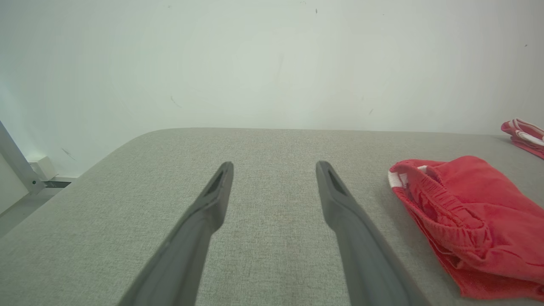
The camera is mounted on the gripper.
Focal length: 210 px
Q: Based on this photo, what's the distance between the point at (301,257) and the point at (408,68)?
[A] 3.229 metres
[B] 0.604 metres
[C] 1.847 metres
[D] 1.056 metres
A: [B]
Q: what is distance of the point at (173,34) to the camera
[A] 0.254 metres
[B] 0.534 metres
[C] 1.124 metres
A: [B]
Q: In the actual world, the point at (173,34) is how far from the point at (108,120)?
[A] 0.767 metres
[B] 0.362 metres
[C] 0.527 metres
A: [B]
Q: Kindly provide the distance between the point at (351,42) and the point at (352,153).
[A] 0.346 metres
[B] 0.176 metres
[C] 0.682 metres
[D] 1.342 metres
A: [A]
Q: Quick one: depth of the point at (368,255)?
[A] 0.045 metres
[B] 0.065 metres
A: [B]
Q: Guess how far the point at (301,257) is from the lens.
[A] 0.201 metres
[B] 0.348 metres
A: [A]
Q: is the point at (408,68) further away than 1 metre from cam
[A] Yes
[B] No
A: [B]
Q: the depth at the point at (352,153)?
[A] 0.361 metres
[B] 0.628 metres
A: [A]
